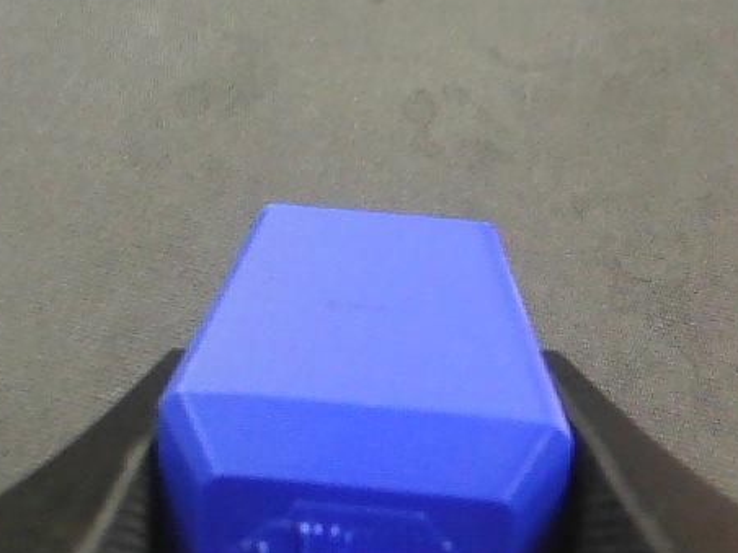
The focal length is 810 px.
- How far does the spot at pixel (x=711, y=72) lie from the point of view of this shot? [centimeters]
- I'd say 45.2 cm.
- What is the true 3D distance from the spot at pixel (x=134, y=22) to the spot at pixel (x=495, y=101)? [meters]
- Around 0.212 m, point to point.
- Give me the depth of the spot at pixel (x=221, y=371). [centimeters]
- Its depth is about 9.6 cm.
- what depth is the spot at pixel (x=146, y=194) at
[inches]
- Depth: 15.9 in.
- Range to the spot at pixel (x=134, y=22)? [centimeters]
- Depth: 45.7 cm.
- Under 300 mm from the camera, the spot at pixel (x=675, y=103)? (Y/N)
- N
